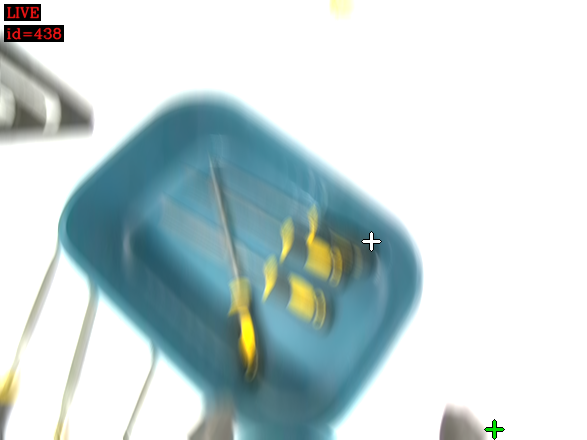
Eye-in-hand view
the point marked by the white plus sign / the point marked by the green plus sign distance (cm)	16.1
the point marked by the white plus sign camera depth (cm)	29.7
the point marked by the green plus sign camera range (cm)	25.2
